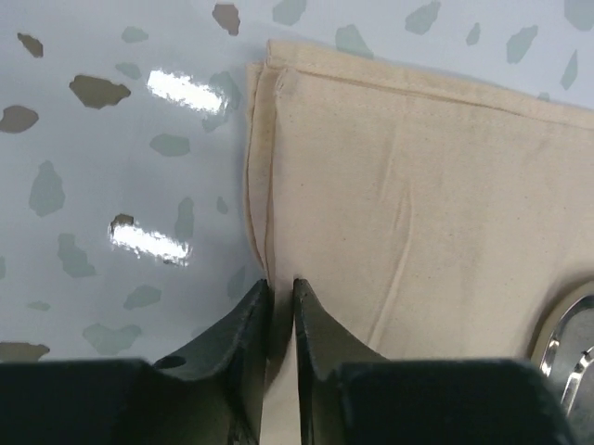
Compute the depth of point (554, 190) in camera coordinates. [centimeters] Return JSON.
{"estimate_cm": 16.1}
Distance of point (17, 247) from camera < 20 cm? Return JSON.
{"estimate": true}
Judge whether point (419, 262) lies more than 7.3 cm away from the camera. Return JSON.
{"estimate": true}
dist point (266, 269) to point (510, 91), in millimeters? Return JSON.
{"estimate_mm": 125}
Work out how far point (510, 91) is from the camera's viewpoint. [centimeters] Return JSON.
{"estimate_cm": 14.9}
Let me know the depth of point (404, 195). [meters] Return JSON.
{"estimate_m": 0.151}
